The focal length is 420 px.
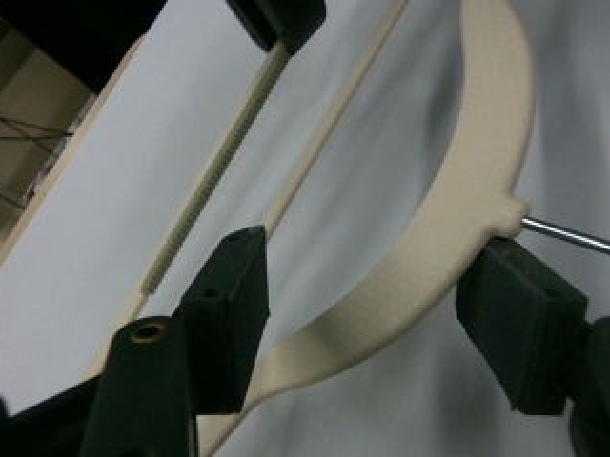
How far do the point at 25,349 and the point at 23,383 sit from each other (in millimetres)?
25

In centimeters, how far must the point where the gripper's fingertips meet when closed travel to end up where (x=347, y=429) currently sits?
5.5

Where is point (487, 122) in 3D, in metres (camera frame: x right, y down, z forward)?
(0.039, -0.023, 0.087)

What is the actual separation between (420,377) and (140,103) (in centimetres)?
33.7

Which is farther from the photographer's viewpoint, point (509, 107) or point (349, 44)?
point (349, 44)

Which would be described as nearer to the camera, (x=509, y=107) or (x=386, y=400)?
(x=509, y=107)

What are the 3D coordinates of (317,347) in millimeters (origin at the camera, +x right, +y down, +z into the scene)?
(3, 26, 91)

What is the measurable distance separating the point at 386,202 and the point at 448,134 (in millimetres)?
38

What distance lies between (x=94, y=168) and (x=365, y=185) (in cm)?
26.1

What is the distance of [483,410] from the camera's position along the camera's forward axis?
0.107 metres

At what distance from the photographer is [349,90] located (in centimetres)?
20.3

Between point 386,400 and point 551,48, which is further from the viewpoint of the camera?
point 551,48

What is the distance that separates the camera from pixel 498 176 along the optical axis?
3.20 inches

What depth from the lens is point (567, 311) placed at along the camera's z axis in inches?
2.48

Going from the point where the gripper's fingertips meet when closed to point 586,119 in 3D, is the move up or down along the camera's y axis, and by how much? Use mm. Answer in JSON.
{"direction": "up", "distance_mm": 45}

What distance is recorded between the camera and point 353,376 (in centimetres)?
13.3

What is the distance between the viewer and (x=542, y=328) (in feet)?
0.212

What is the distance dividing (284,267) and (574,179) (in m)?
0.110

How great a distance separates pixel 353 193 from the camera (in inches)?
6.87

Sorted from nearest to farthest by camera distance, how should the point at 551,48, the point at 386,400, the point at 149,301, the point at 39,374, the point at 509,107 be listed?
the point at 509,107 < the point at 386,400 < the point at 551,48 < the point at 149,301 < the point at 39,374

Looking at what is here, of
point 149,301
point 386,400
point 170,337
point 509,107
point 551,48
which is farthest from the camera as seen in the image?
point 149,301

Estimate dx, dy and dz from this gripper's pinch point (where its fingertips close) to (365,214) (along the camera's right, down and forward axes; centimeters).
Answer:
(0.8, -1.3, 5.2)

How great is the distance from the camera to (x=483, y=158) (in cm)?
8.4

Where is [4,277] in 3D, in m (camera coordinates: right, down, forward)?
(-0.228, 0.037, 0.327)

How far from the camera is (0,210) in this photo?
4.631 feet

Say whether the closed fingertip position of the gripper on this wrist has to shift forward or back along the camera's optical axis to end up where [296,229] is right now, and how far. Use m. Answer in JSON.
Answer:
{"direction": "forward", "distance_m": 0.069}

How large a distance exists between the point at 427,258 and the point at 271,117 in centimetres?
17.8
